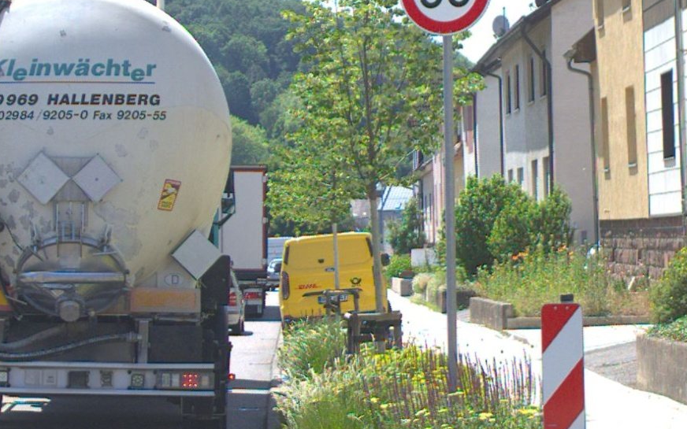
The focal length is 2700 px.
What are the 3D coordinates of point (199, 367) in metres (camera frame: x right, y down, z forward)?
(-1.10, 1.16, 20.65)

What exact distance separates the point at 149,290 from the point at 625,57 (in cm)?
3390

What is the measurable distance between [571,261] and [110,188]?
3088 centimetres

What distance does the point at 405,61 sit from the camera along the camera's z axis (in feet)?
82.0

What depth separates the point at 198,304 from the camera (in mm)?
21113

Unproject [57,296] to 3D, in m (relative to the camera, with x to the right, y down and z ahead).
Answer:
(-2.23, 0.63, 20.90)

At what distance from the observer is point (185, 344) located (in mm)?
20786

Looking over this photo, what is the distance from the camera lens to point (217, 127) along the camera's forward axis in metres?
20.8

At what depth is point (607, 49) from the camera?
54797 millimetres

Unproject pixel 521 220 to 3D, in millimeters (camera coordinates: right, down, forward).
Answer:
(3589, 135, 54670)

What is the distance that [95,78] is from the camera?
20.6 m

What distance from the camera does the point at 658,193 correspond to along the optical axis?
49438mm

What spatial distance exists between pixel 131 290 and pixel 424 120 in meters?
5.02

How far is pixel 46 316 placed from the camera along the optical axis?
21135mm

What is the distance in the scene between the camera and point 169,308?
21.2m

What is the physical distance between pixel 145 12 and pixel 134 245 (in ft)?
5.98
